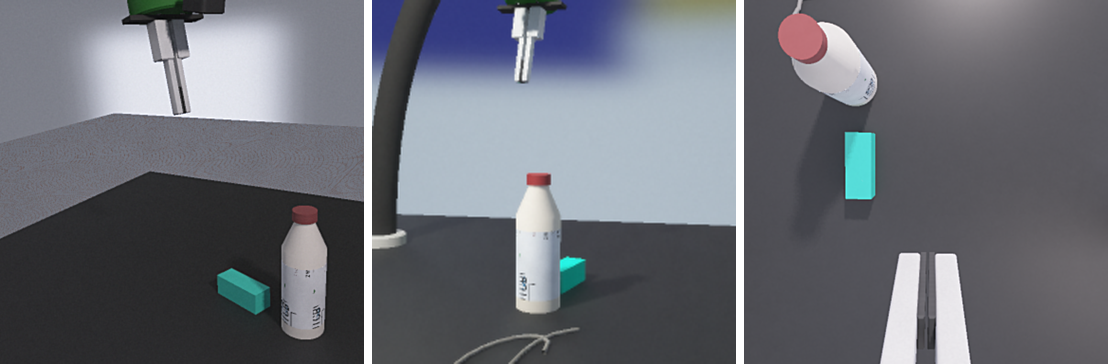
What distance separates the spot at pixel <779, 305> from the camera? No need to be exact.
42 cm
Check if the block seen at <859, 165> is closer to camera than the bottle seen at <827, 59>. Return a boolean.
False
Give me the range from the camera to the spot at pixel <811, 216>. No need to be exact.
41 cm
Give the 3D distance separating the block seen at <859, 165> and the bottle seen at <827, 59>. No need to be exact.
14 cm
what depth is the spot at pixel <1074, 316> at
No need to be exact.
42 cm
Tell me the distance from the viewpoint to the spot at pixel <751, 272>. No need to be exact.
41 cm
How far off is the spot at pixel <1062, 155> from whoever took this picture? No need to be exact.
40 cm
